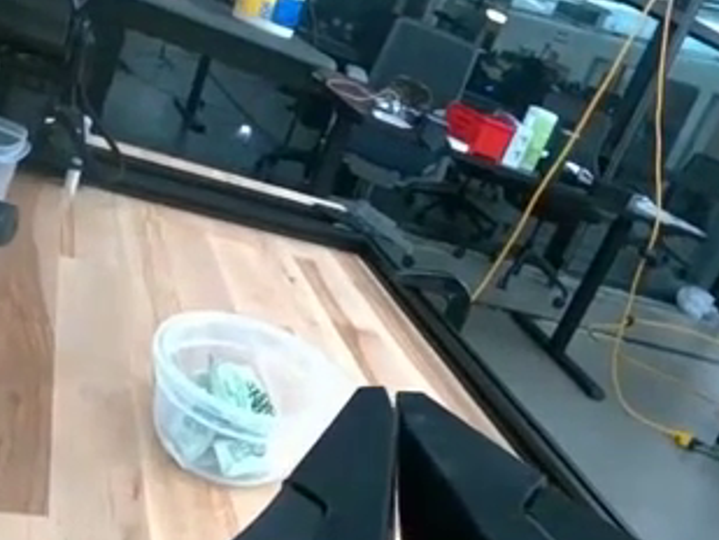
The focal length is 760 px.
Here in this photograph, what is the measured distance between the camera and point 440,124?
104.51 inches

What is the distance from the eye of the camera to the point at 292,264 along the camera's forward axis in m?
0.73

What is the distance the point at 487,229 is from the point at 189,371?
11.911ft

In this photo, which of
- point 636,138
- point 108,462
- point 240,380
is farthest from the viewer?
point 636,138

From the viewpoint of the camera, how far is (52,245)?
1.850 ft

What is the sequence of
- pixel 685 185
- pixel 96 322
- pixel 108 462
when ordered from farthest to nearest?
pixel 685 185
pixel 96 322
pixel 108 462

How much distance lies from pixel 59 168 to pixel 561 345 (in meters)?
3.05

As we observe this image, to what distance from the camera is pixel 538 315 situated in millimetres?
3788

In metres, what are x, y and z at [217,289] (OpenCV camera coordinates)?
(-0.116, 0.016, 0.612)

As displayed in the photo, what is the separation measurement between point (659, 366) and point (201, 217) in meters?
3.77

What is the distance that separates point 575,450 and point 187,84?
233.6 centimetres

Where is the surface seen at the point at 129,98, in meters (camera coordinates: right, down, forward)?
(-1.070, -0.791, 3.464)

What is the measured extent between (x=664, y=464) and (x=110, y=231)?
278.7 centimetres

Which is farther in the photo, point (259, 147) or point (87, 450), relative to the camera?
point (259, 147)

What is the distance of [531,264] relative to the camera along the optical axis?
160.57 inches

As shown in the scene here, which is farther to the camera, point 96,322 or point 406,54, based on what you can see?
point 406,54

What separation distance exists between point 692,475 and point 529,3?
2.49 m

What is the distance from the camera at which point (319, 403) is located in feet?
1.38

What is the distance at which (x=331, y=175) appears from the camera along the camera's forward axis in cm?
294.7

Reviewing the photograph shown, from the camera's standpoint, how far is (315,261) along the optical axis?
770 millimetres

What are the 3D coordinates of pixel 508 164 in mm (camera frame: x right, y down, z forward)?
(546, -389, 2814)

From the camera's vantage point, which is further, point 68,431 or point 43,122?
point 43,122

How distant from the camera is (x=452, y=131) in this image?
2784 millimetres
